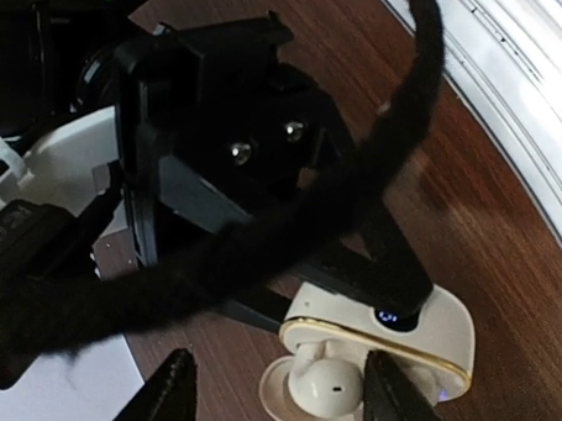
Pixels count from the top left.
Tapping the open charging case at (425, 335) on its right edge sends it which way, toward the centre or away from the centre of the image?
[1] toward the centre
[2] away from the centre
[1] toward the centre
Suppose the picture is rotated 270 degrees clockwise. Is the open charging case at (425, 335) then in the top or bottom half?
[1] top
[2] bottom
[1] top
